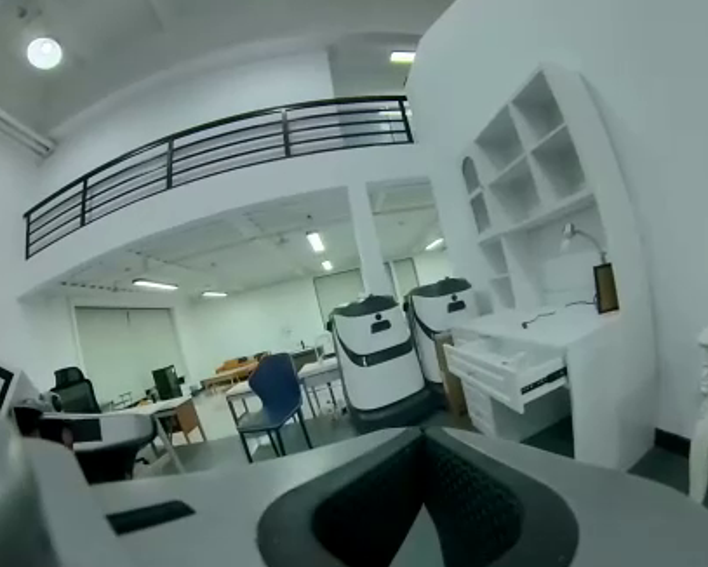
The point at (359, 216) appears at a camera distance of 282.4 cm.
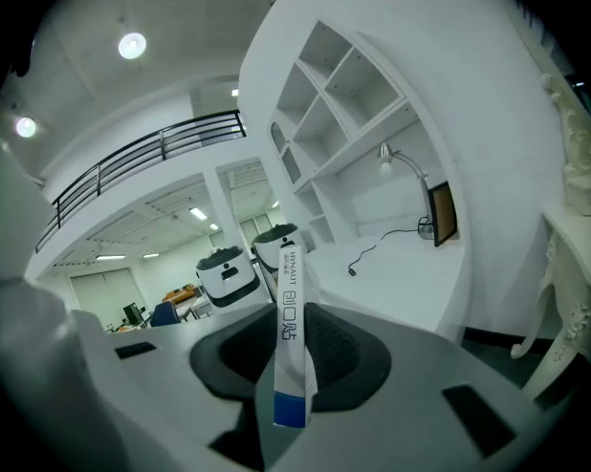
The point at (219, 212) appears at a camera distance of 197.4 cm.
